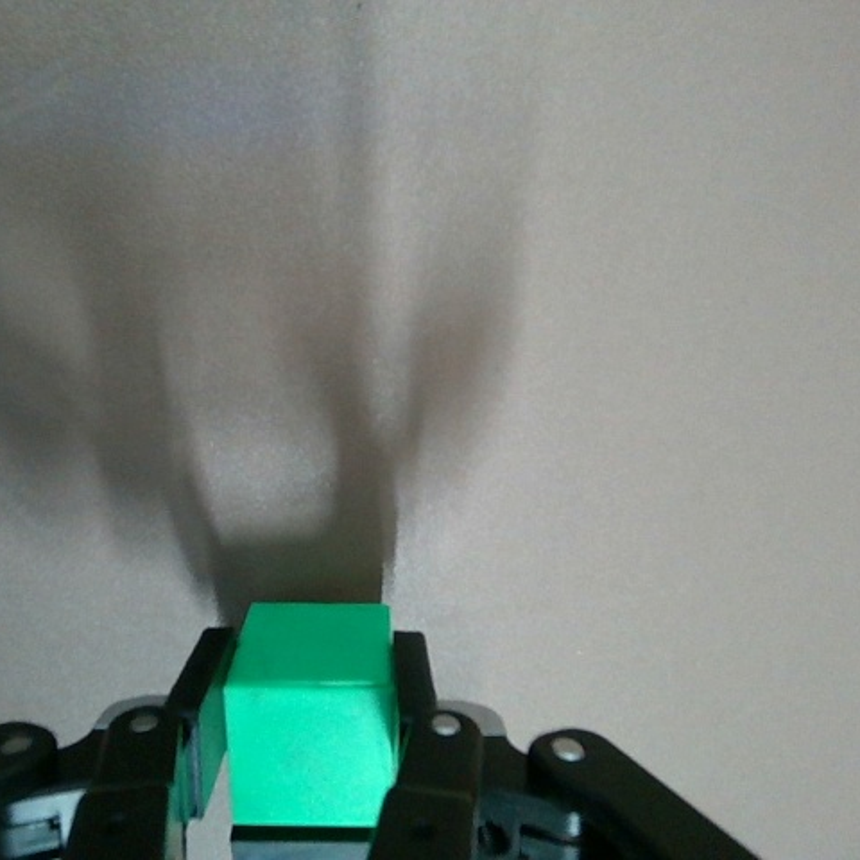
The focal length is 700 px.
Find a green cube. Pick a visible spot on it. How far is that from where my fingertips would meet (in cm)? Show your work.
Where the fingertips would meet: at (313, 700), depth ≈ 16.4 cm
Green cube: at (309, 690), depth ≈ 13.7 cm
Ahead = object depth - fingertip depth = 13.7 - 16.4 = -2.7 cm
Right of the fingertips ≈ 0.1 cm
Down from the fingertips ≈ -1.2 cm
Distance = sqrt(ahead^2 + right^2 + down^2) = sqrt((-2.7)^2 + 0.1^2 + (-1.2)^2) = 3.0 cm
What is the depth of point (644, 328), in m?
0.160
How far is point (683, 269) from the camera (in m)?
0.155
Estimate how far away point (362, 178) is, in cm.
14.3
